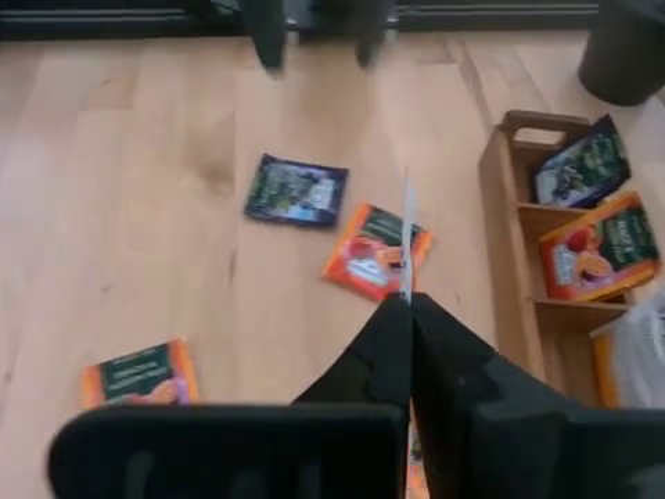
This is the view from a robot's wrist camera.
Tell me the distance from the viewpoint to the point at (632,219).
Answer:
284 mm.
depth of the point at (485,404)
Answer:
60 mm.
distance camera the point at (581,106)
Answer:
451 mm.
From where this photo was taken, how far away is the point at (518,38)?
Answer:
509 mm.
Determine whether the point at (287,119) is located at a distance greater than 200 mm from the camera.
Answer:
Yes.
